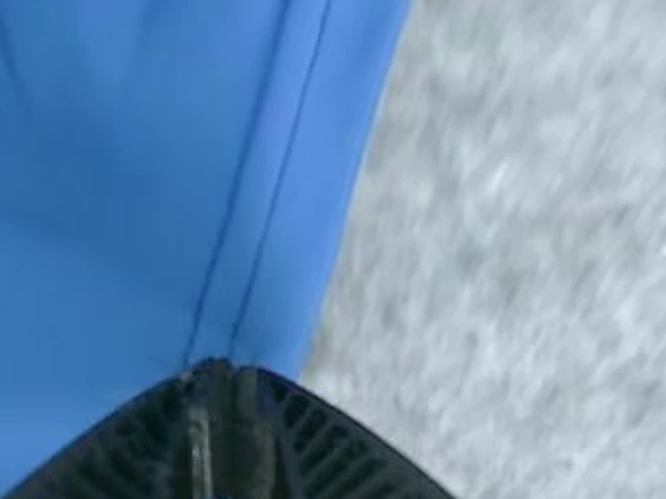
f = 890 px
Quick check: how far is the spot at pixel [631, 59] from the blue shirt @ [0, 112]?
about 0.104 meters
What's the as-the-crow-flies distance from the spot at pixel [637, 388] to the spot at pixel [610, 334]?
about 0.011 meters
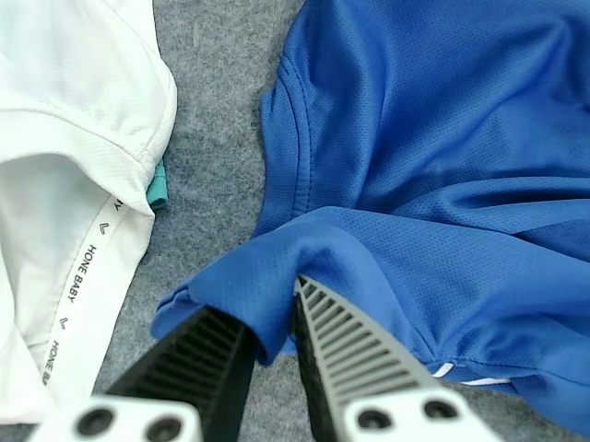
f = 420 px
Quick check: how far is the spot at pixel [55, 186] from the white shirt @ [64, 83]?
about 0.042 meters
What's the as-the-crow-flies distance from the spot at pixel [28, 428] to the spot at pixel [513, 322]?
about 0.221 meters
